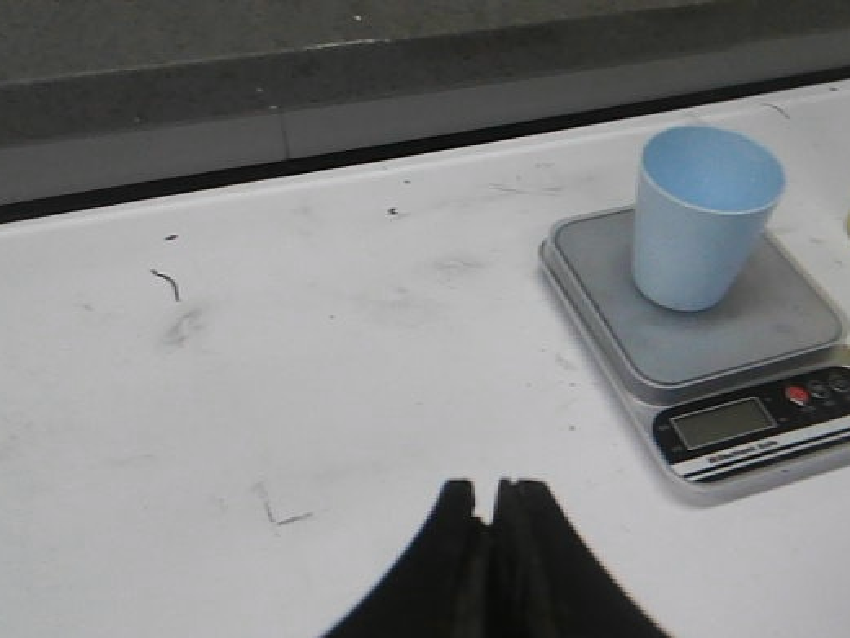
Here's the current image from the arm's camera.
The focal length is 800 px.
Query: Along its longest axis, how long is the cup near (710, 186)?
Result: Approx. 0.101 m
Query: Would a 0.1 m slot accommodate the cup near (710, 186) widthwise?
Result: Yes
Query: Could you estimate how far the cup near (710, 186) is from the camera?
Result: Approx. 0.450 m
